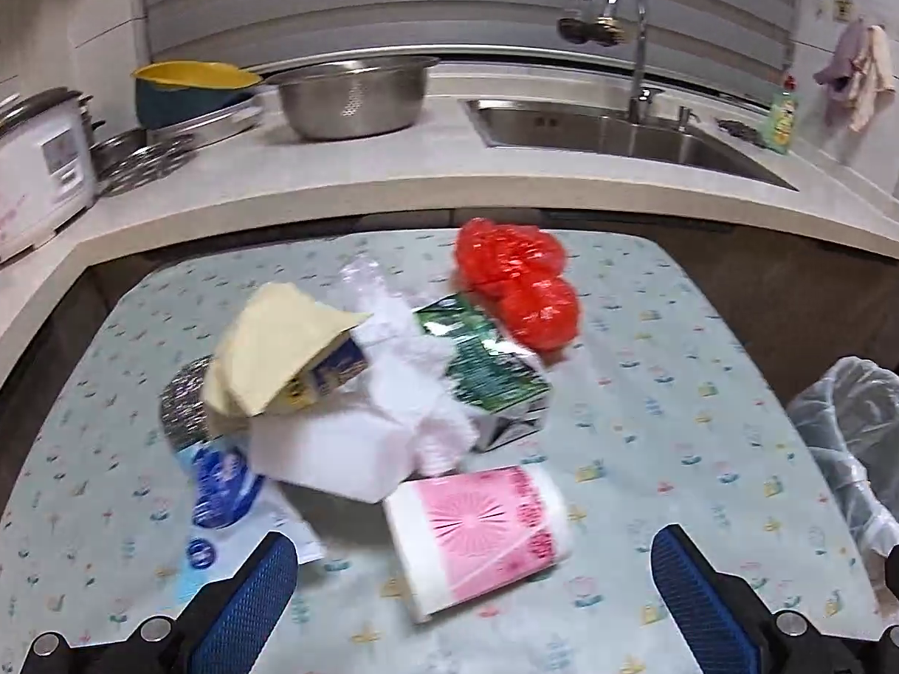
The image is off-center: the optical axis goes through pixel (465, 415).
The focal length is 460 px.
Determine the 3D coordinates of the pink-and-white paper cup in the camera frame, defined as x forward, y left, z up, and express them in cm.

19.8, -0.5, -6.1

